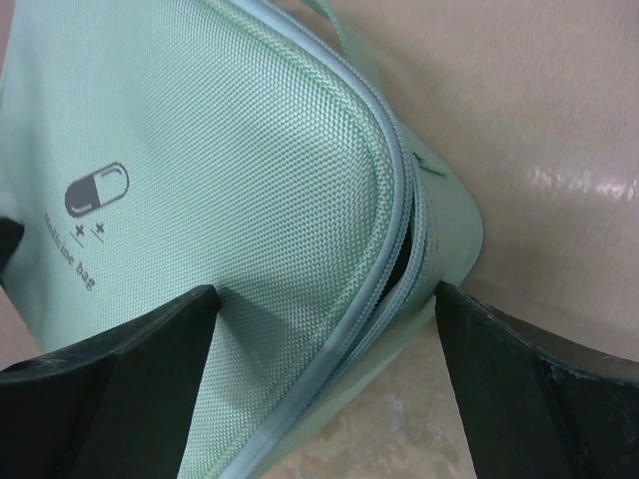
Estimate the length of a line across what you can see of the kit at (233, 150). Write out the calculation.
True size ≈ 24.2 cm
Opposite edges: (39, 345), (352, 32)
Size in the image = √((352 - 39)² + (345 - 32)²) = 443 px
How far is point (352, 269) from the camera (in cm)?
11.4
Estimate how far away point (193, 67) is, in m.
0.14
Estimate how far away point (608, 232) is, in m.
0.16
